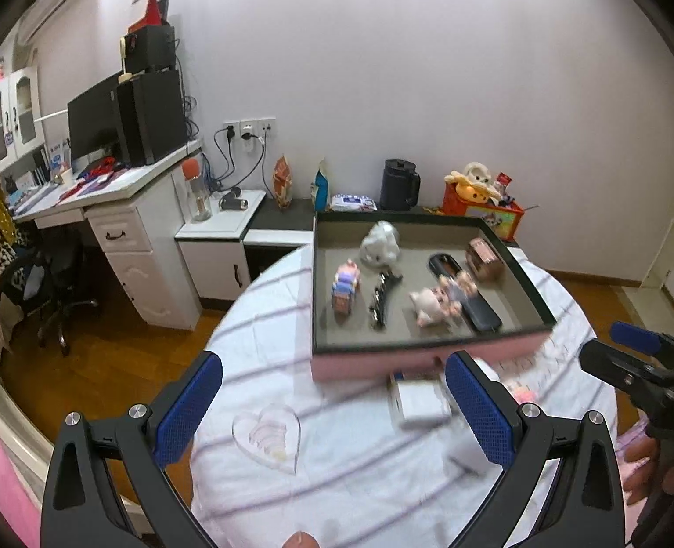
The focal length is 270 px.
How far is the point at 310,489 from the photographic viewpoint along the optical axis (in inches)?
6.72

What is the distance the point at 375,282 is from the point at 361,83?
0.939 metres

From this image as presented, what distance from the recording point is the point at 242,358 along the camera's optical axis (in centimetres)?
26.6

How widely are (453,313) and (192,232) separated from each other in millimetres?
997

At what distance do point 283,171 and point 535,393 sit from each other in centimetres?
110.9

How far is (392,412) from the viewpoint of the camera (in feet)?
0.752

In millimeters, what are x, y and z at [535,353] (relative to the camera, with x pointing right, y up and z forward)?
(257, -102, 270)

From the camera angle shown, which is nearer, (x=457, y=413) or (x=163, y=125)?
(x=457, y=413)

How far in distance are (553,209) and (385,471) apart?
163.4 cm

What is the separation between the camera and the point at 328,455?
7.72 inches

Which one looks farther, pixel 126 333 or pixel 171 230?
pixel 126 333

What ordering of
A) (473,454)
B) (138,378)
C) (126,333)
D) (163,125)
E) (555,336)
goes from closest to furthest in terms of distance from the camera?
1. (473,454)
2. (555,336)
3. (163,125)
4. (138,378)
5. (126,333)

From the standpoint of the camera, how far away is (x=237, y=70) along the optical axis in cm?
84.4

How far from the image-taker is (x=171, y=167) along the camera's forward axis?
0.873m

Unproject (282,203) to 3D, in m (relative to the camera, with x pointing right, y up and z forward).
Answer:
(-0.238, 0.309, 1.148)

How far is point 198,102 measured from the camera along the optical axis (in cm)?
92.5

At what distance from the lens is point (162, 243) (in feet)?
2.840

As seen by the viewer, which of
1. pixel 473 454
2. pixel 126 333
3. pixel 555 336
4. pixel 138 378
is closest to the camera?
pixel 473 454

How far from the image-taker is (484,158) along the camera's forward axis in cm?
104.9

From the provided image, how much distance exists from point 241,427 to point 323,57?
1168mm

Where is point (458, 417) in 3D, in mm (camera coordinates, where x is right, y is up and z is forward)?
(121, -142, 223)

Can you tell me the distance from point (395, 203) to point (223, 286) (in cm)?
82.2

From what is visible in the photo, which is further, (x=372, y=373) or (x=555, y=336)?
(x=555, y=336)
